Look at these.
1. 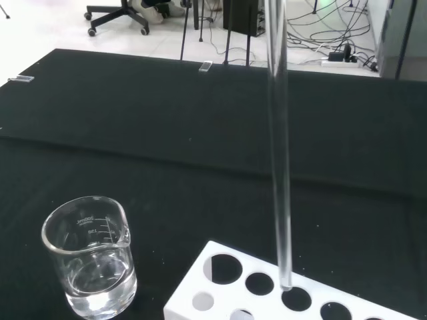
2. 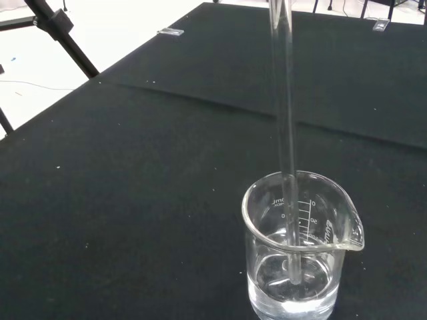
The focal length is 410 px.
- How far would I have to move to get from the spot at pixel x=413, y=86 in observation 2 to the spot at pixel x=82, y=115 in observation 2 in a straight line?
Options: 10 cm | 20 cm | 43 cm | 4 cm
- 43 cm
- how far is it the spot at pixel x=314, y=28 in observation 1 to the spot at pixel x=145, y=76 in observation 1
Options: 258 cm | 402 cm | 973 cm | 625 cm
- 258 cm
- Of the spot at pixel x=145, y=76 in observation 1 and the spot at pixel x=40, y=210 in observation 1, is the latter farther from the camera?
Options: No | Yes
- No
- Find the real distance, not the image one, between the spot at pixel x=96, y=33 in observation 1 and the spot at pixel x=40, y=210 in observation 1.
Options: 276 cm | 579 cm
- 276 cm
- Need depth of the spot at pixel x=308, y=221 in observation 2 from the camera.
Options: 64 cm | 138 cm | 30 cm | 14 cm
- 30 cm
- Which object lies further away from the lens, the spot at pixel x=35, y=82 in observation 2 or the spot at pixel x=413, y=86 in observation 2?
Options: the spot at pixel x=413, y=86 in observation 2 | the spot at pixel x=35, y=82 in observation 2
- the spot at pixel x=35, y=82 in observation 2
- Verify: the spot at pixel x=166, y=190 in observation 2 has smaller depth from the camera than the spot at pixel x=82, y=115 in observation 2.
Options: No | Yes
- Yes
